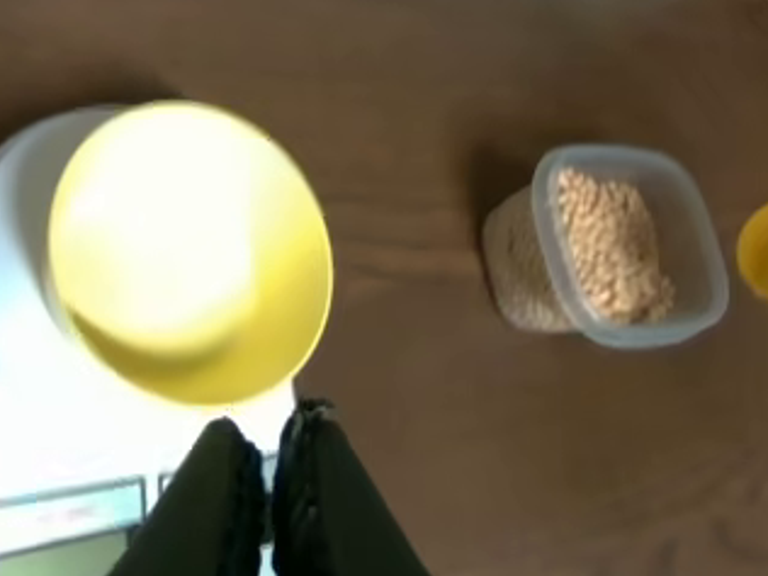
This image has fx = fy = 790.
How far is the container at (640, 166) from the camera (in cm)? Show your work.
True span ≈ 12.3 cm
Opposite edges: (604, 144), (655, 346)
Apparent span = sqrt((655 - 604)^2 + (346 - 144)^2) = 208 px
Depth = focal length * true span / apparent span = 790 * 12.3 / 208 = 46.7 cm
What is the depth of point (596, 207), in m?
0.487
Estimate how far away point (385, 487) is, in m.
0.405
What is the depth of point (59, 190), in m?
0.272
